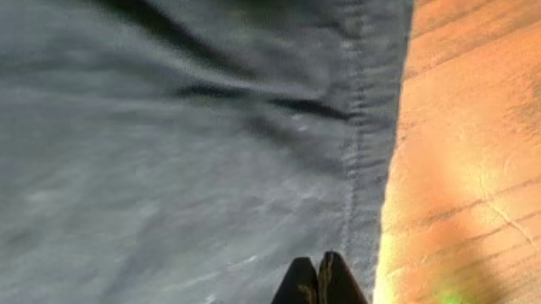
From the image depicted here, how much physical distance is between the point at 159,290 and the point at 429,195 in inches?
4.23

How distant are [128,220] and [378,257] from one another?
95 millimetres

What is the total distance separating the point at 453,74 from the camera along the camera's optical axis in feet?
0.445

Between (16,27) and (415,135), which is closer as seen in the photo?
(16,27)

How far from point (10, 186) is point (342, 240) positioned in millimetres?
111

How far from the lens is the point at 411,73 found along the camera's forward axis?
13.4 cm

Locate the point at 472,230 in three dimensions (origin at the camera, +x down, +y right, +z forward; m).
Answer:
(0.032, 0.081, 0.180)

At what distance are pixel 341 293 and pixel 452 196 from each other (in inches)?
4.18

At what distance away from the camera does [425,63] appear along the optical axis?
132 millimetres

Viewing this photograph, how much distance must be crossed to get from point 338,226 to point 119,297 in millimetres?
87

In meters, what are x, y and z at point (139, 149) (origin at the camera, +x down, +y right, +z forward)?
(-0.001, -0.039, 0.142)

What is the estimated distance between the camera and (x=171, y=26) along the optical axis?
11.8cm

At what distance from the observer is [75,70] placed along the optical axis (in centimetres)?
12.4

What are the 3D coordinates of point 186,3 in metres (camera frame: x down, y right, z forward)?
(-0.037, -0.021, 0.115)

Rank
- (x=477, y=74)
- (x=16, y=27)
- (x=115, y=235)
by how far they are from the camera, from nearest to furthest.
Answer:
(x=16, y=27) → (x=477, y=74) → (x=115, y=235)

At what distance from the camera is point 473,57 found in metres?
0.132

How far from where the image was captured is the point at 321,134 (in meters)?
0.143

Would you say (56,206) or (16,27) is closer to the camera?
(16,27)

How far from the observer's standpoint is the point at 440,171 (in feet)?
0.521

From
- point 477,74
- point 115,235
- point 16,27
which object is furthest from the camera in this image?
point 115,235

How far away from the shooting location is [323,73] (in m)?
0.131

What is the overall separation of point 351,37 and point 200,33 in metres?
0.041

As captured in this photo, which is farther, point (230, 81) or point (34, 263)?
point (34, 263)
